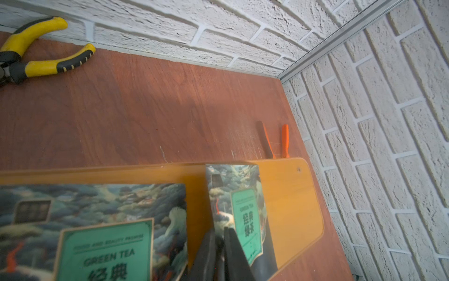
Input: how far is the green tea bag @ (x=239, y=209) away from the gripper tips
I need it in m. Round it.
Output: 0.02 meters
